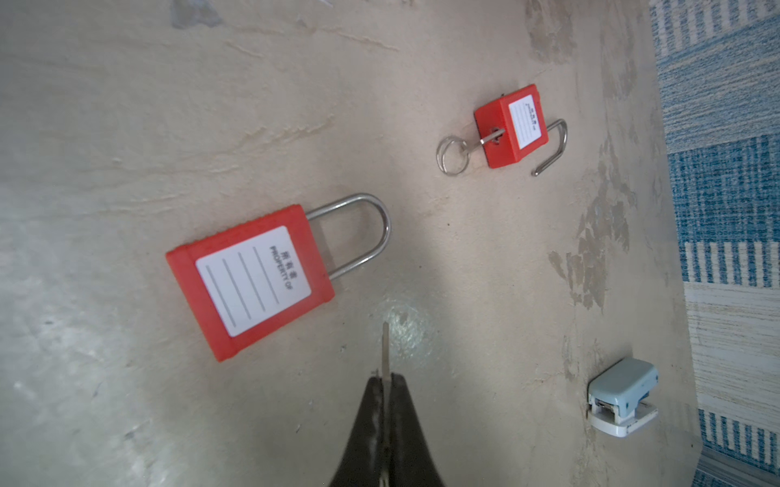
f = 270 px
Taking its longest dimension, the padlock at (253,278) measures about 9 cm.
